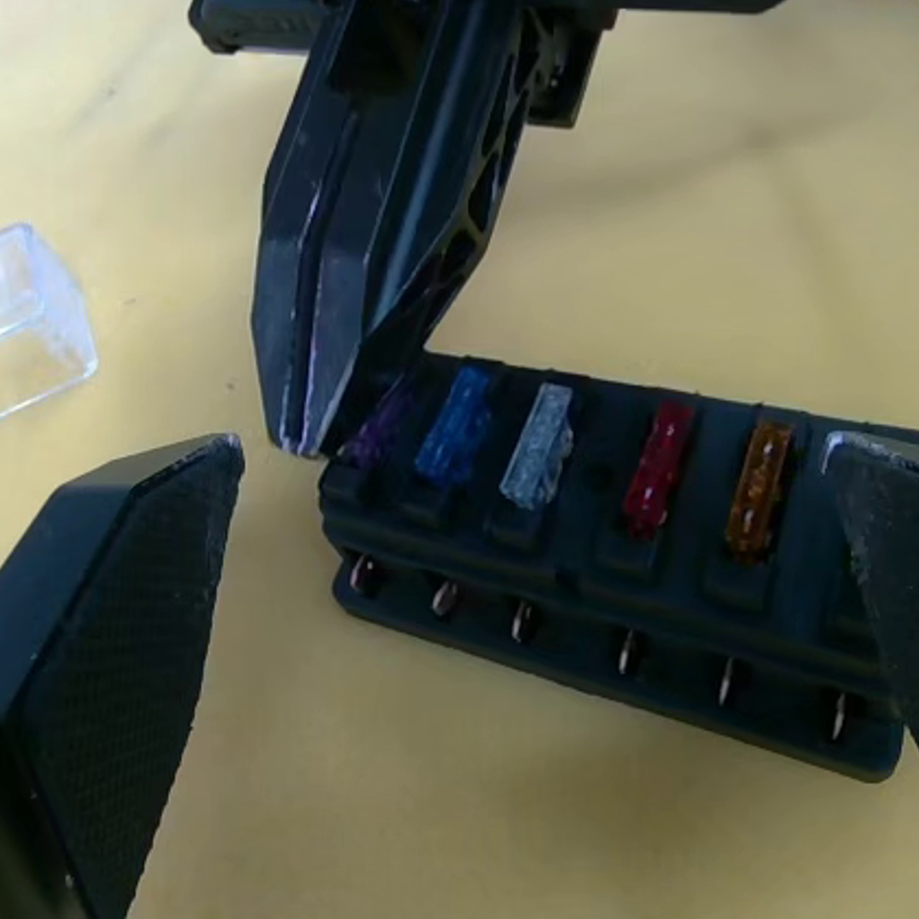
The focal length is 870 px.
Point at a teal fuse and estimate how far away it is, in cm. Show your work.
Location: (447, 449)
Endpoints: (433, 486), (489, 374)
Size in the image = sqrt((489 - 433)^2 + (486 - 374)^2) = 125 px
Real size ≈ 2.1 cm
Depth = focal length * real size / size in the image = 870 * 2.1 / 125 = 14.6 cm
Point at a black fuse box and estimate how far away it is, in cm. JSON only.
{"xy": [753, 650], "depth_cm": 12.1}
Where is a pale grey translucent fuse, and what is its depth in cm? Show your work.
Location: (545, 438)
Endpoints: (520, 507), (568, 389)
Size in the image = sqrt((568 - 520)^2 + (507 - 389)^2) = 127 px
Real size ≈ 2.1 cm
Depth = focal length * real size / size in the image = 870 * 2.1 / 127 = 14.4 cm
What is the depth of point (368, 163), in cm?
12.2
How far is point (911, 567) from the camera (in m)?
0.085
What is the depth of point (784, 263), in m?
0.179
